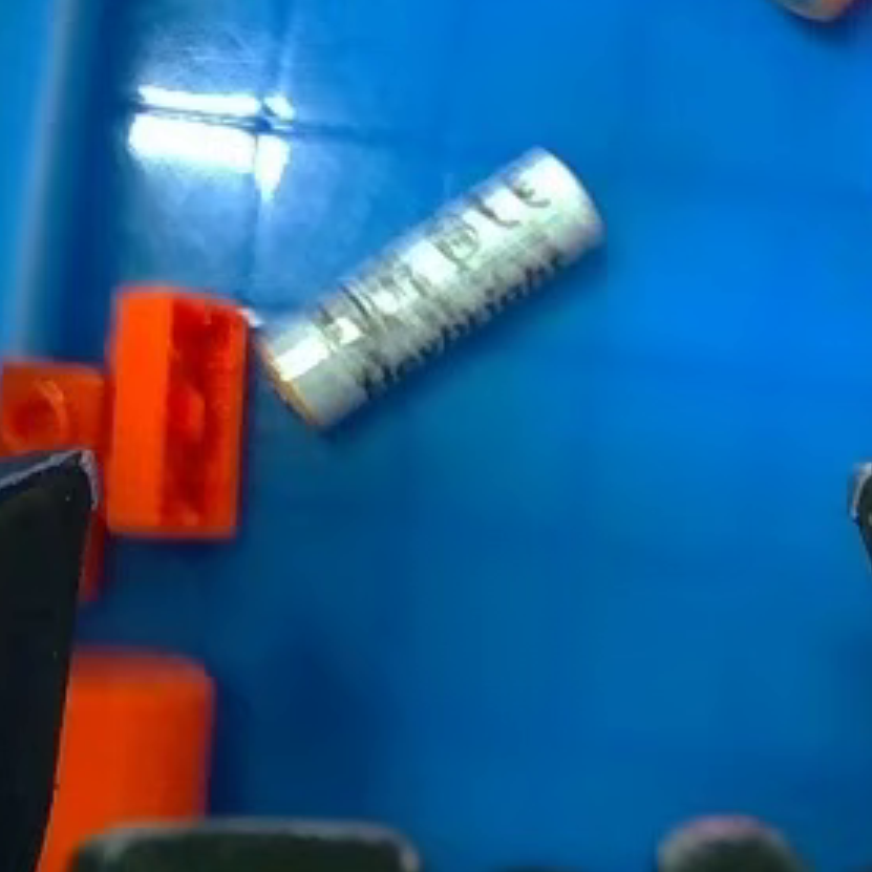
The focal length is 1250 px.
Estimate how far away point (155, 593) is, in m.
0.155
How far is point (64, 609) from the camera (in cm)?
9.7
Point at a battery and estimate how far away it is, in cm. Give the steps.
Location: (508, 237)
Opposite edges: (280, 389), (580, 185)
Apparent span = √((580 − 280)² + (389 − 185)²) = 363 px
True span ≈ 4.2 cm
Distance from the camera = focal length × true span ÷ apparent span = 1250 × 4.2 ÷ 363 = 14.5 cm
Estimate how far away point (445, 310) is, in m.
0.146
